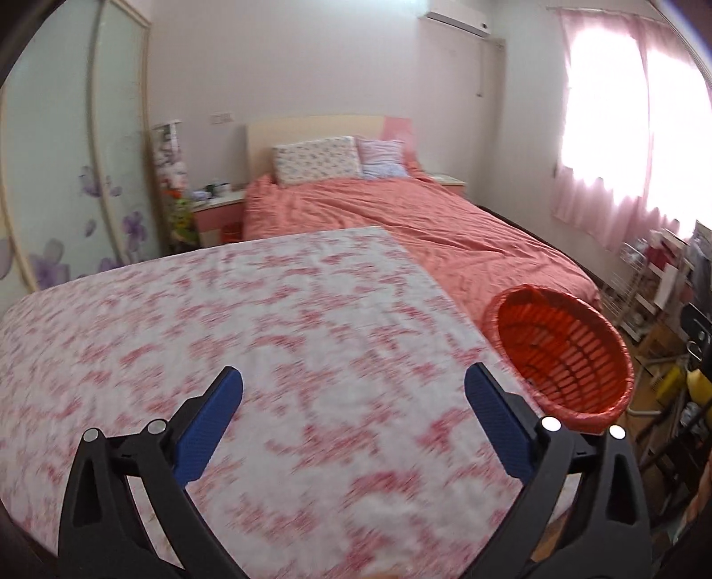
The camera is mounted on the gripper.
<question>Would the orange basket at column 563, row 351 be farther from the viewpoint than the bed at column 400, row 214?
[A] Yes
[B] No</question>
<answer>B</answer>
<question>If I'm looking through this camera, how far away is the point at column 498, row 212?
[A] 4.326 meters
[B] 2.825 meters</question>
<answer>B</answer>
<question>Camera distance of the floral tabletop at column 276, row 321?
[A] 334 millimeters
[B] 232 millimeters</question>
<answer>A</answer>
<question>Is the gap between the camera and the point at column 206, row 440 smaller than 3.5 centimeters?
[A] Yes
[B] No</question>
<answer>B</answer>
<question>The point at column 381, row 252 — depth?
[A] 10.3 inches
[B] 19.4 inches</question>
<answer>B</answer>
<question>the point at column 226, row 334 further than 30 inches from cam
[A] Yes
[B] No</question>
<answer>B</answer>
